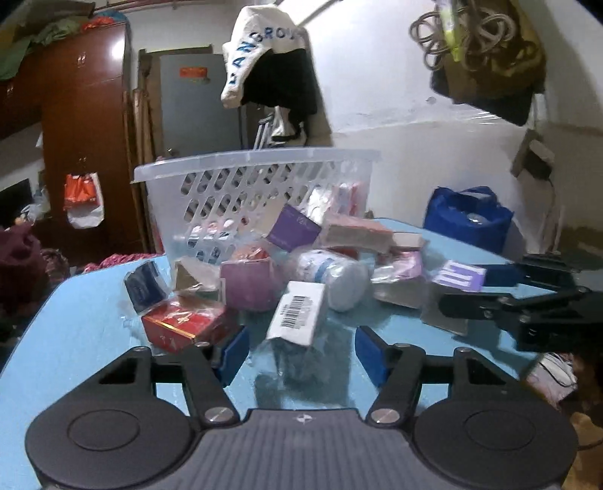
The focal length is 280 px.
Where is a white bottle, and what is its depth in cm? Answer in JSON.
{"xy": [344, 276], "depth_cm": 20.0}
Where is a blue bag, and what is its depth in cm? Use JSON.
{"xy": [449, 208], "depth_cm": 69.2}
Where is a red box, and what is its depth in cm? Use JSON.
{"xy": [181, 322], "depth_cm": 16.6}
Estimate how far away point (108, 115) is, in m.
1.58
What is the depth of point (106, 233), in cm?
187.4
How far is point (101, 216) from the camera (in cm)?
177.0
